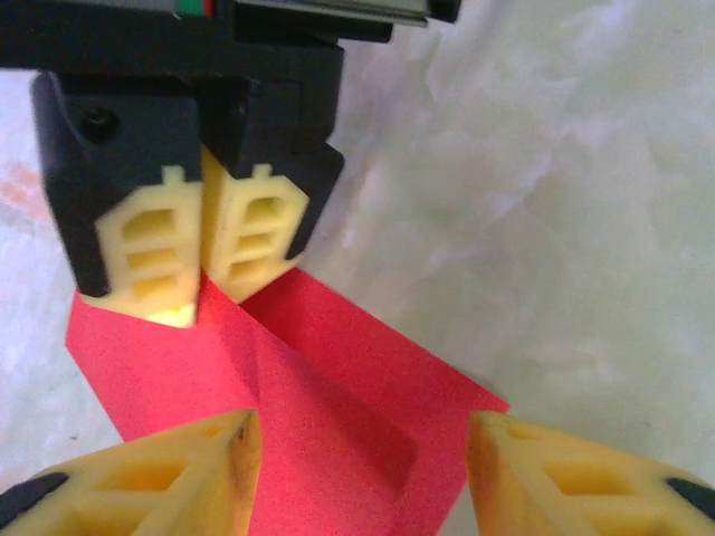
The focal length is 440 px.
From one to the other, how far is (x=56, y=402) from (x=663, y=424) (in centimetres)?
25.0

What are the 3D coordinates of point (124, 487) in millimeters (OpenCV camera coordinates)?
(-37, 35, 69)

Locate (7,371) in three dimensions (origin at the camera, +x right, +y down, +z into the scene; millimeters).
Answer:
(-201, 60, 250)

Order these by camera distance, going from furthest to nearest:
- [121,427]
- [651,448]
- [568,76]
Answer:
[121,427] → [568,76] → [651,448]

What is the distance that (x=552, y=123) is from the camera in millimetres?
124

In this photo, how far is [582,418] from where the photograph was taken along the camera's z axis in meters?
0.101

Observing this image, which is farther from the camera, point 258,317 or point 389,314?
point 258,317

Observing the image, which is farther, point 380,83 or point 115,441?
point 115,441

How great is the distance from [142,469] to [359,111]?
0.135 m

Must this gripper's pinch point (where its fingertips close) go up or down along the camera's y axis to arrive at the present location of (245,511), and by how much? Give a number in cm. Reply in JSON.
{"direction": "down", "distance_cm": 1.8}

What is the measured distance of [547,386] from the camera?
0.351ft

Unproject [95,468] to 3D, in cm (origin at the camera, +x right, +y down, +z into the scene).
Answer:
(-4.0, 3.1, 6.6)

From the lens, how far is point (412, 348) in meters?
0.128

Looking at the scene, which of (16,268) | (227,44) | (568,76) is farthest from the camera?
(16,268)

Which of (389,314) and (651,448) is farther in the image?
(389,314)

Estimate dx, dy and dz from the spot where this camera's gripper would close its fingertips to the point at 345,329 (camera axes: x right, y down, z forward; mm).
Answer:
(-5, -10, 45)

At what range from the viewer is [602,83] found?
0.120m

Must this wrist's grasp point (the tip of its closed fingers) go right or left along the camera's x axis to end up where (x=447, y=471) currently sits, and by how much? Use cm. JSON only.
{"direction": "right", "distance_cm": 2.2}

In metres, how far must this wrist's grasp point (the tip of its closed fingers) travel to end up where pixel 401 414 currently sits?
0.032

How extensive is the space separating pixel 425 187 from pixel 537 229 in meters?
0.038

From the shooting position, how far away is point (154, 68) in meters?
0.065

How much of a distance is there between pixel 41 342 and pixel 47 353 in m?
0.011

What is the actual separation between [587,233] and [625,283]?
0.015 meters

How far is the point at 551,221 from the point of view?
0.117 metres

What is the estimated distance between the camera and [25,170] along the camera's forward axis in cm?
31.7

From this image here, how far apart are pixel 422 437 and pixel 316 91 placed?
90 millimetres

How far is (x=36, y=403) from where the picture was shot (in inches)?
8.87
